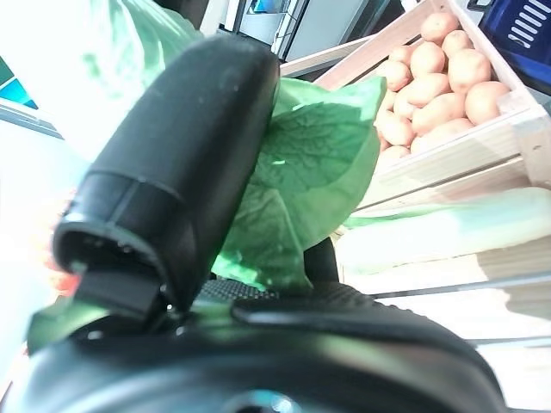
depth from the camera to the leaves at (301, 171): 4 inches.
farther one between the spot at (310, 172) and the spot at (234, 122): The spot at (310, 172).
